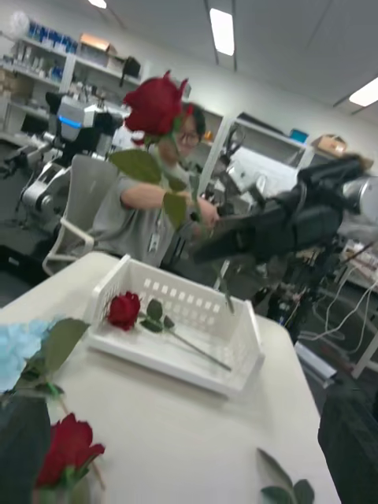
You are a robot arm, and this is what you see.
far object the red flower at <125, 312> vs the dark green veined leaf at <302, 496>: The red flower.
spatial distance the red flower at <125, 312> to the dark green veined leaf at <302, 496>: 17.8 inches.
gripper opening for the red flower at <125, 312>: 2.5 inches.
